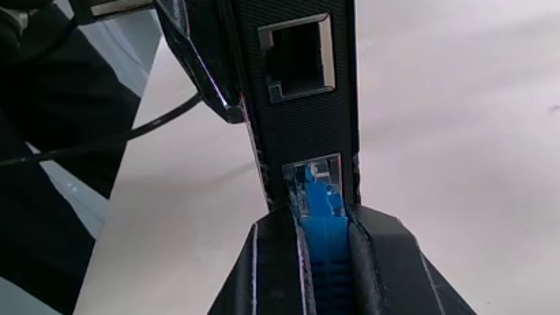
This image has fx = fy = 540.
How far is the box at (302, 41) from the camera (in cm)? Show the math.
Physical size ≈ 1.9 cm
Endpoints: (235, 55), (353, 31)
Apparent size = √((353 - 235)² + (55 - 31)²) = 120 px
Distance from the camera = focal length × physical size / apparent size = 540 × 1.9 / 120 = 8.6 cm
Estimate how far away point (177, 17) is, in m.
0.104
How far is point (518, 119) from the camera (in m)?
0.258
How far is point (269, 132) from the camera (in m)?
0.094
